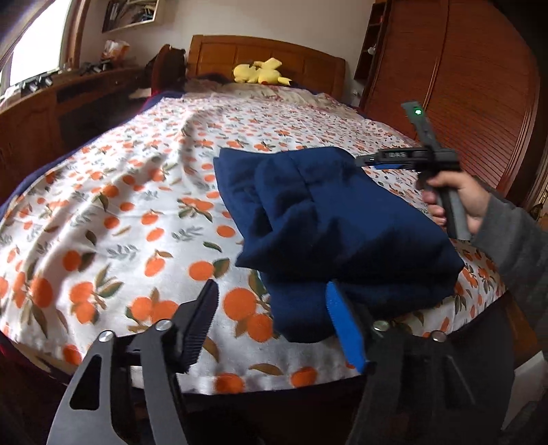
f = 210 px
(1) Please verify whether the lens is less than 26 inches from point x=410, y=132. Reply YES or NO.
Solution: NO.
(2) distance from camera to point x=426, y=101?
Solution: Approximately 34.5 inches.
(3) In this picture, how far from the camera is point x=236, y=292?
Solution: Approximately 6.1 inches.
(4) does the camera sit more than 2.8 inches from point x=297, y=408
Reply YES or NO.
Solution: YES.
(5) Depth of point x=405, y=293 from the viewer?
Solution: Approximately 5.9 inches.
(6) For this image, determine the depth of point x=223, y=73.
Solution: Approximately 57.1 inches.
